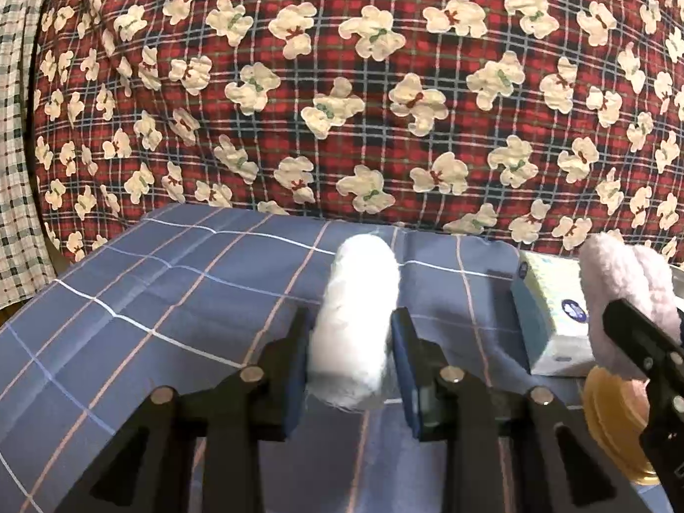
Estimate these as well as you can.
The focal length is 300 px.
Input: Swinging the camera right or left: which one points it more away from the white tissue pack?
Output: left
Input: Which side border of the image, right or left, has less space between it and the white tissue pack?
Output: right
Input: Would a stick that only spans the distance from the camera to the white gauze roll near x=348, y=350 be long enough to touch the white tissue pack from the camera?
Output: no
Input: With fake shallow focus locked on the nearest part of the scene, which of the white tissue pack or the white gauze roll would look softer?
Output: the white tissue pack
